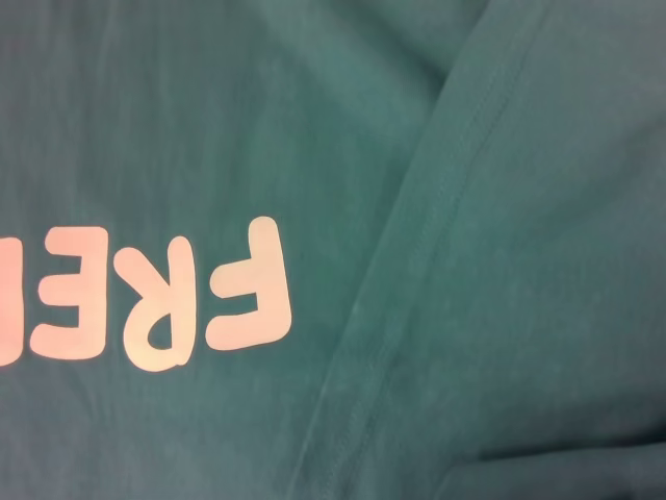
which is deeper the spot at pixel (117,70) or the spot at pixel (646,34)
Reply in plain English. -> Farther: the spot at pixel (117,70)
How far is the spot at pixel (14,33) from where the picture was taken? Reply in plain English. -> Looks like 292 millimeters.
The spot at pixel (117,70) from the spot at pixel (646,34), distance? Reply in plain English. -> It's about 205 millimeters.
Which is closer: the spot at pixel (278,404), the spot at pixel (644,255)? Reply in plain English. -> Going with the spot at pixel (644,255).
